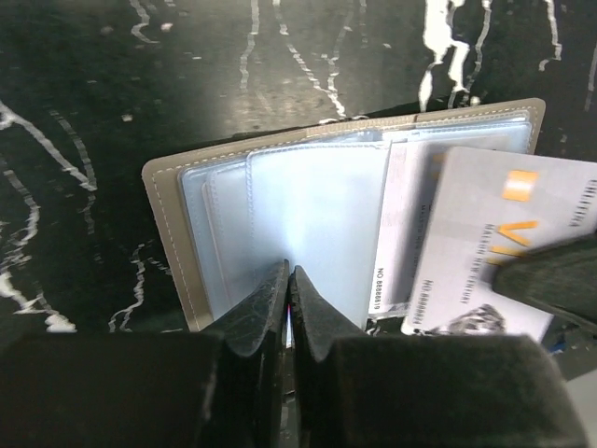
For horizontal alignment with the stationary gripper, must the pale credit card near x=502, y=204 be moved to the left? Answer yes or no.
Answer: Yes
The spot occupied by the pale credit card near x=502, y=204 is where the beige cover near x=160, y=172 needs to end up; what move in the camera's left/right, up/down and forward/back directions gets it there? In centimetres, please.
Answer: 12.2 to the right, 1.0 down, 1.0 forward
